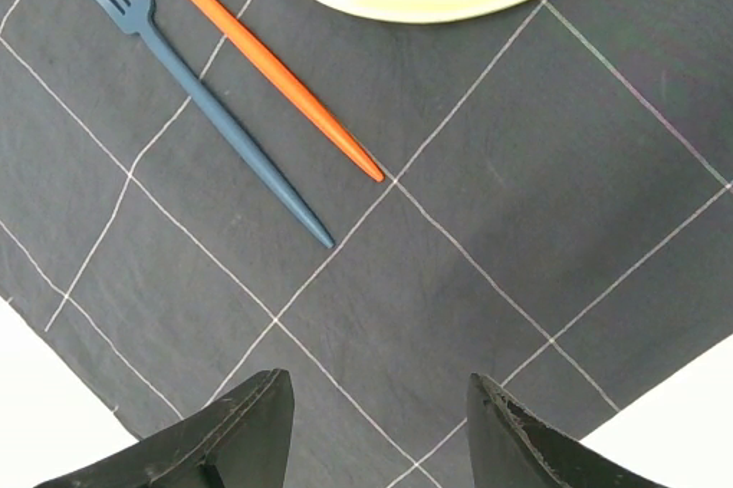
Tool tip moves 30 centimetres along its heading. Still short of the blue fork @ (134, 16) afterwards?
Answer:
No.
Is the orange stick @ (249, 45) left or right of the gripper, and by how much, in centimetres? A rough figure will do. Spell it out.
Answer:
Left by six centimetres.
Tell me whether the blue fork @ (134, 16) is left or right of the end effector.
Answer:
Left.
